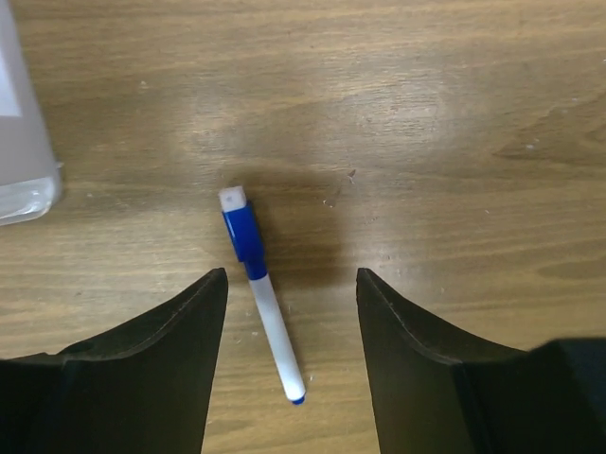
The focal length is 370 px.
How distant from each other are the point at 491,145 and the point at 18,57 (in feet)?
0.646

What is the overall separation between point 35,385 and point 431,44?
165 mm

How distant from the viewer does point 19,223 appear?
16.1 cm

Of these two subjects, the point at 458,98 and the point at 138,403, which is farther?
the point at 458,98

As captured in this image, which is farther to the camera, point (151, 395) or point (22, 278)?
point (22, 278)

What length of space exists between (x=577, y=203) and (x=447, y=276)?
0.069 metres

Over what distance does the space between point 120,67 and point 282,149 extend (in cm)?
7.2

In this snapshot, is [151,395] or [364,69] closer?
[151,395]

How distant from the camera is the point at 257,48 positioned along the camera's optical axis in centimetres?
14.8

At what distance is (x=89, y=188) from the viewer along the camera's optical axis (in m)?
0.158

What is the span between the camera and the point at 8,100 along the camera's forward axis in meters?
0.141

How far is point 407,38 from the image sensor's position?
0.150 metres

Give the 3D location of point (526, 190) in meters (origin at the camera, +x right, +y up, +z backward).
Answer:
(0.102, 0.018, -0.169)

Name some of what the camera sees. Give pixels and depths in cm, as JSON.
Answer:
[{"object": "blue cap", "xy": [246, 235], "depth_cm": 15.4}]

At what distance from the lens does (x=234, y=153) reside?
15.8 cm

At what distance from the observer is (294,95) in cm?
15.3

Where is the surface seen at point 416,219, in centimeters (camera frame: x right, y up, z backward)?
(5.1, 0.4, -17.0)

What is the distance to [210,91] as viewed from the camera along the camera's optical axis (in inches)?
5.94
